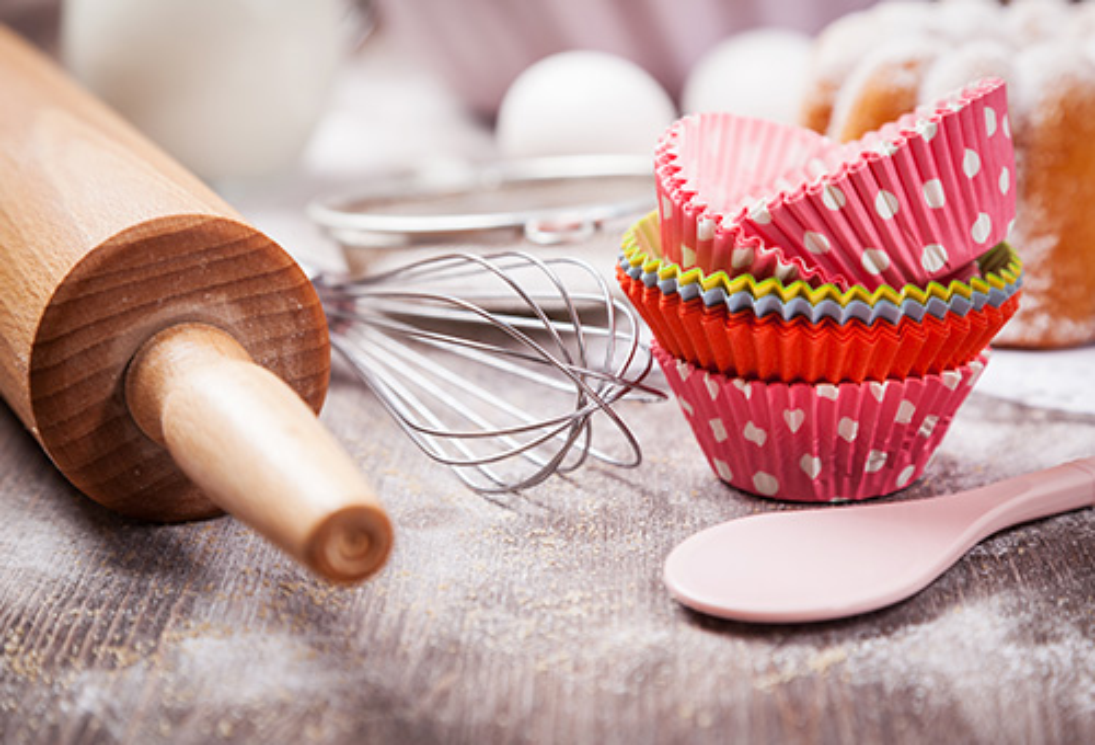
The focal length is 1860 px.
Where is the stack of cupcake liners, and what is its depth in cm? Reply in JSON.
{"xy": [828, 290], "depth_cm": 30.7}
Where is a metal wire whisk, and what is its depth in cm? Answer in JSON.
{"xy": [498, 362], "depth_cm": 38.5}
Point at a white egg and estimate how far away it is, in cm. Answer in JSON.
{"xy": [583, 108], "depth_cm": 50.6}
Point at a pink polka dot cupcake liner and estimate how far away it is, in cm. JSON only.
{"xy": [839, 193], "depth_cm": 30.3}
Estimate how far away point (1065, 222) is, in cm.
38.8
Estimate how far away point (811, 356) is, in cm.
31.2
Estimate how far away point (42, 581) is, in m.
0.313
